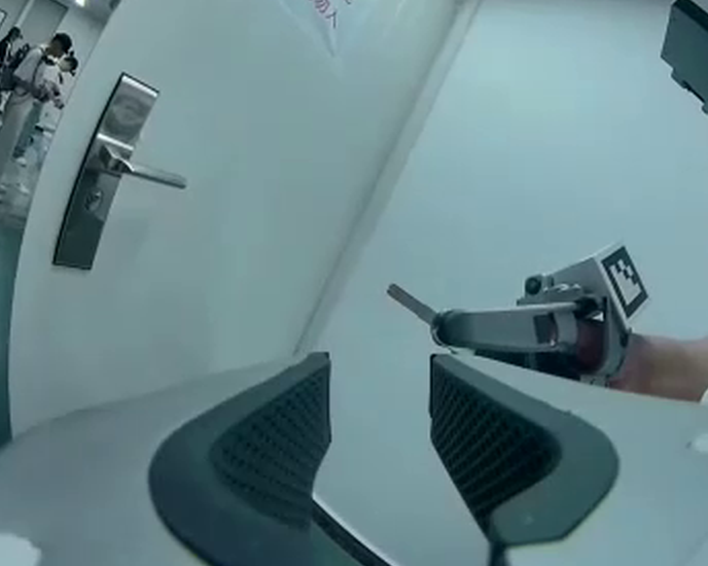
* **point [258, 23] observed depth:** 43.2 centimeters
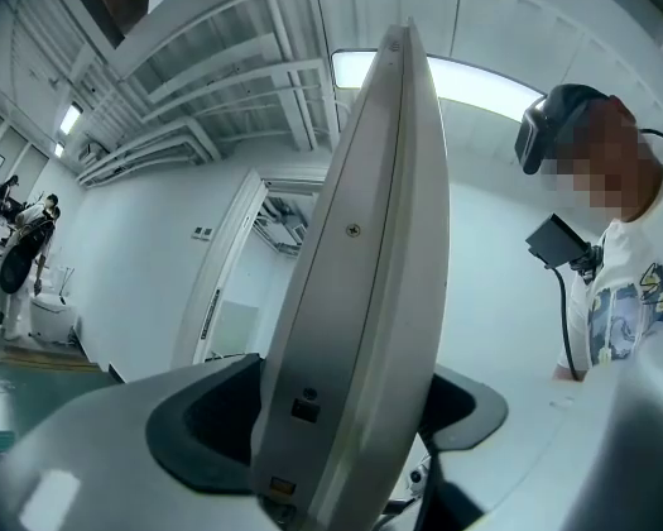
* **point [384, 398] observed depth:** 6.7 centimeters
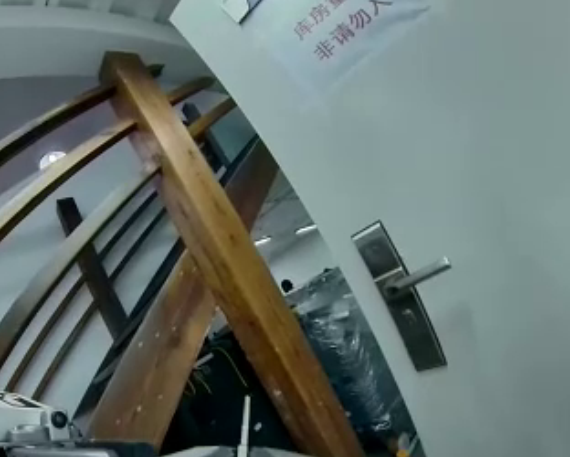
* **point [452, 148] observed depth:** 46.9 centimeters
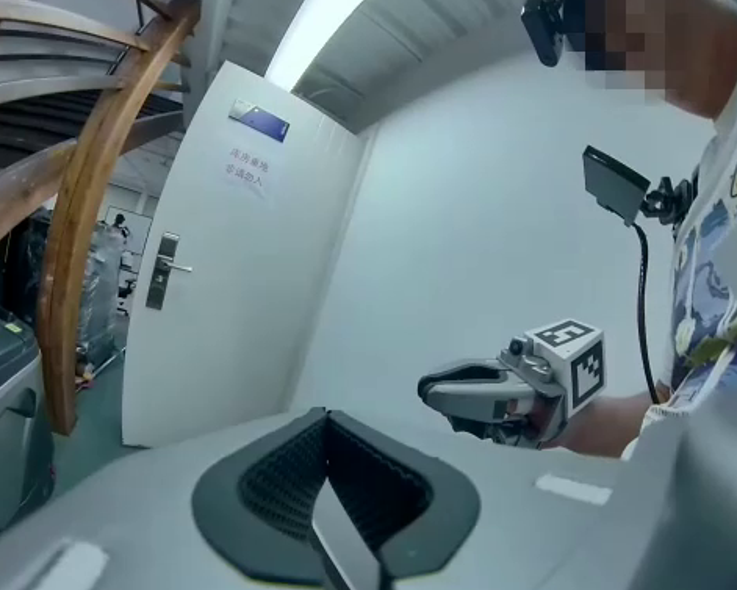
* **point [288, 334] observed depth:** 116.9 centimeters
